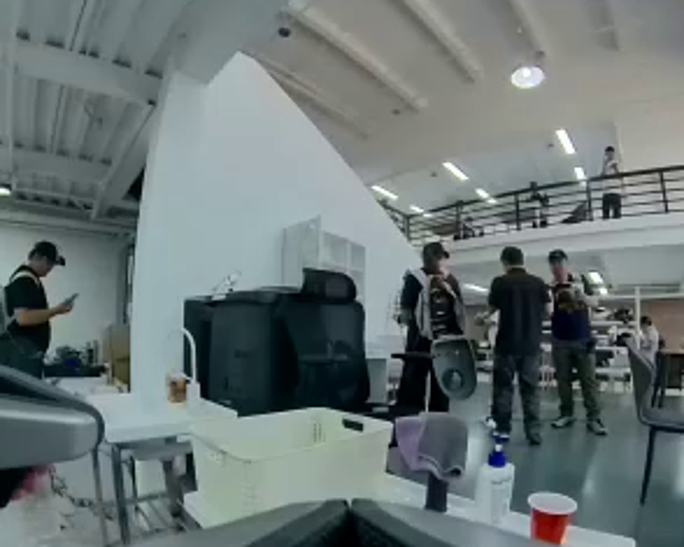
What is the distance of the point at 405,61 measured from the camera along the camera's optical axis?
20.945ft

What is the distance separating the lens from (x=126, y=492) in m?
1.624

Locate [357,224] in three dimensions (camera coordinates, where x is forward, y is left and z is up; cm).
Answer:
(428.9, -18.1, 59.8)

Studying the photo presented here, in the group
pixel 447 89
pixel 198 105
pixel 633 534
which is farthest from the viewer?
pixel 447 89

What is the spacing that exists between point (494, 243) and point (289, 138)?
4096mm

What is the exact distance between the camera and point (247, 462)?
0.440 metres

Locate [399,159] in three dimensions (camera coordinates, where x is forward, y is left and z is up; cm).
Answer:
(771.1, -124.1, 255.0)

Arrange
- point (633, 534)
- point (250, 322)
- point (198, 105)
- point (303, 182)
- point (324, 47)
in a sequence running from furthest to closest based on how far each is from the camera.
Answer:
point (324, 47) → point (303, 182) → point (198, 105) → point (250, 322) → point (633, 534)

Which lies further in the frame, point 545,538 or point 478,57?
point 478,57

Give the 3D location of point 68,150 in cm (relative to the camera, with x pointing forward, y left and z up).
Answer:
(308.6, 277.1, 135.0)

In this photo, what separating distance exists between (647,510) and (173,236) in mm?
2834

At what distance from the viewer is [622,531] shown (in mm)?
939

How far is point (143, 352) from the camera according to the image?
5.656ft

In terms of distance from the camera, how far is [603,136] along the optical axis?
5.466m

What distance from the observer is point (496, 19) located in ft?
16.667

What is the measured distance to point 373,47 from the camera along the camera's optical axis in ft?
20.049

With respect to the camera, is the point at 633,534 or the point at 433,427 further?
the point at 633,534

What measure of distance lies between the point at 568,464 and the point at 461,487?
0.799 meters

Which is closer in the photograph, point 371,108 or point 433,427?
point 433,427

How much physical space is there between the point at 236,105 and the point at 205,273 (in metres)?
1.644

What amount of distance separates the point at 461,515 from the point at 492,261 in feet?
20.311

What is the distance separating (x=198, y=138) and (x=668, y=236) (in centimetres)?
593.5

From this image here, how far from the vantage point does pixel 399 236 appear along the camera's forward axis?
492.7 centimetres
